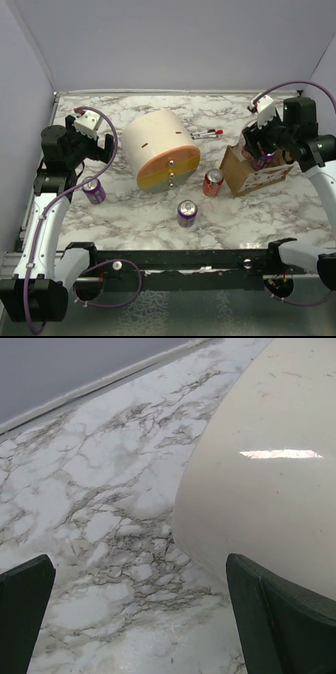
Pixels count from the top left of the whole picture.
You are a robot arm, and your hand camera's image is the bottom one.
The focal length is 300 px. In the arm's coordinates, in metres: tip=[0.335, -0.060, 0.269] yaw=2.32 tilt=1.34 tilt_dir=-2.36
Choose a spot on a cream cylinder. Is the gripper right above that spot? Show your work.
Cream cylinder: pixel (287, 467)
Where the gripper would land: (173, 627)
Offset right in the picture ≈ 0.088 m
Offset up in the picture ≈ 0.060 m
Picture right, in the arm's axes = (cos(yaw), sin(yaw)) = (cos(2.32), sin(2.32)) = (-0.681, 0.732)
Picture up, in the arm's axes = (-sin(yaw), cos(yaw)) = (-0.732, -0.681)
Move = offset right * picture right + offset up * picture up = 0.088 * (-0.681, 0.732) + 0.060 * (-0.732, -0.681) = (-0.104, 0.024) m
Target = tip + move = (0.335, -0.060) + (-0.104, 0.024) = (0.231, -0.036) m
Distance to move = sqrt((-0.104)^2 + 0.024^2) = 0.107 m
Lined up (within 0.02 m)? 0.107 >= 0.02, so no
